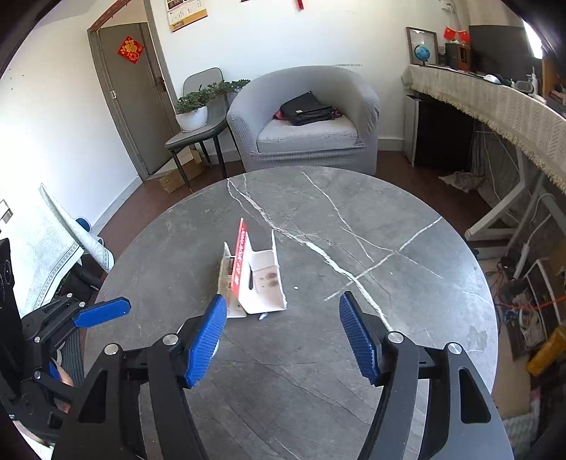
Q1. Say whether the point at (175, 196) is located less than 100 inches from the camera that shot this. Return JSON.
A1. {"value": true}

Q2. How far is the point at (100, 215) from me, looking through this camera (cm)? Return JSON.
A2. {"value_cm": 152.9}

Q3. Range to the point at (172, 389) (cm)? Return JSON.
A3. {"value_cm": 4.8}

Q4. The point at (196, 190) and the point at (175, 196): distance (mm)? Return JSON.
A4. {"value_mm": 197}

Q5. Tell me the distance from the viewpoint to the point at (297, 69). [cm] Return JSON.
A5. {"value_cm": 107.8}

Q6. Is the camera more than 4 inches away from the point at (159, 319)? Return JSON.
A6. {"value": true}

